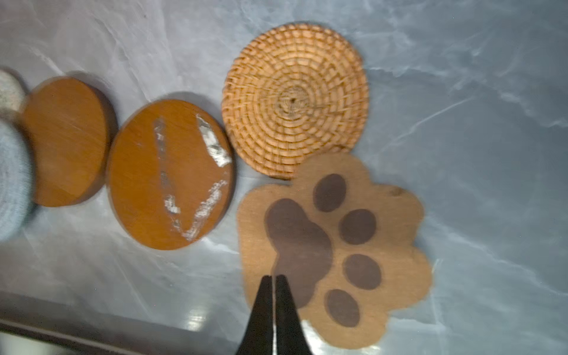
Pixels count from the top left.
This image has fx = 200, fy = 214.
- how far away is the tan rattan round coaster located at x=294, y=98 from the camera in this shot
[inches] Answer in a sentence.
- Its depth is about 5.7 in.
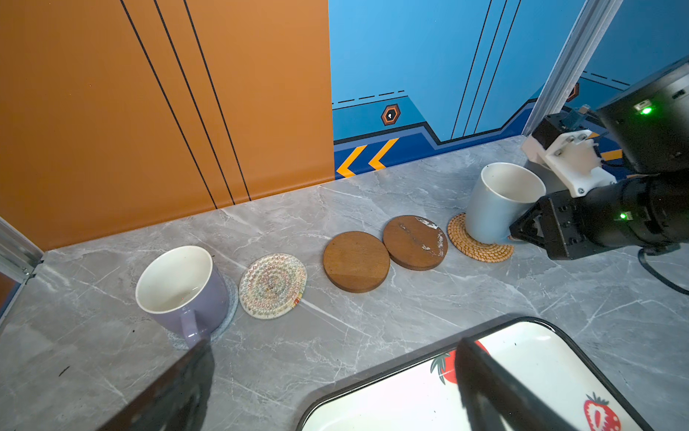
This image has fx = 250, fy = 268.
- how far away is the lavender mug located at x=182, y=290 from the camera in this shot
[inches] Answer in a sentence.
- Its depth is about 13.7 in.
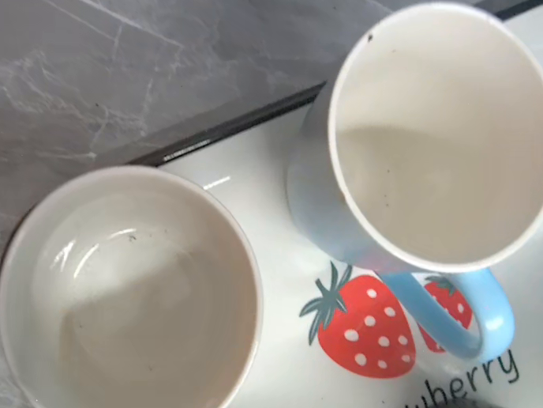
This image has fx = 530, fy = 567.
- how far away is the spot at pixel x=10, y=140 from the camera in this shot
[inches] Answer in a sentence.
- Its depth is about 10.1 in.
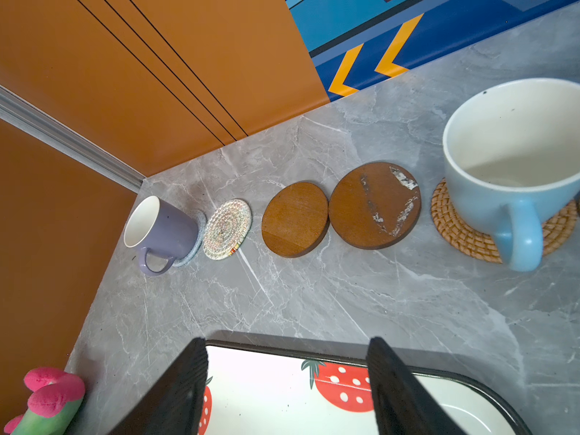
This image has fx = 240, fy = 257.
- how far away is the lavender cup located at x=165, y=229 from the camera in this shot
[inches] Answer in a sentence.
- Its depth is about 15.6 in.
